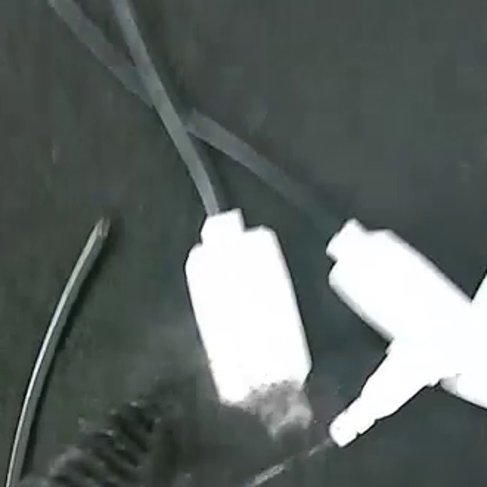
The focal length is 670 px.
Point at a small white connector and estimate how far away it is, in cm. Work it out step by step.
Position in the image: (245, 309)
Opposite edges: (222, 214), (265, 387)
Size in the image = √((265 − 222)² + (387 − 214)²) = 178 px
Actual size ≈ 6.1 cm
Distance = focal length × actual size / size in the image = 670 × 6.1 / 178 = 23.0 cm
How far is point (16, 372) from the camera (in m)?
0.219
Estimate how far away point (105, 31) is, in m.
0.206
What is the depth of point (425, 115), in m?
0.220
